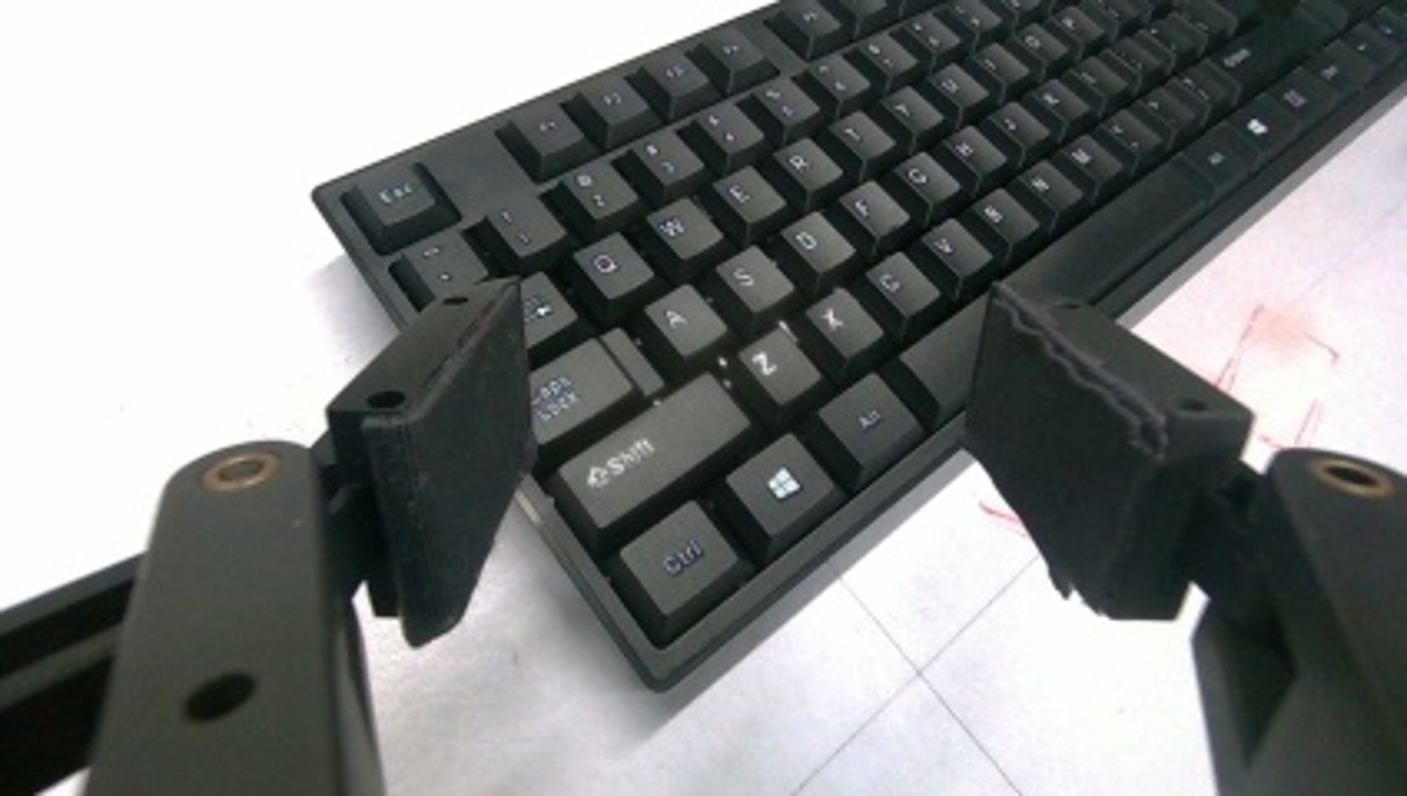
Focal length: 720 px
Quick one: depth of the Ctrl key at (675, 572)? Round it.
Approximately 12 centimeters
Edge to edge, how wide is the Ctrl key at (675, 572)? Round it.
Approximately 2 centimeters
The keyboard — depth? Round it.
Approximately 16 centimeters
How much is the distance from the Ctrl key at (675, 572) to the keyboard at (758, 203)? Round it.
Approximately 9 centimeters
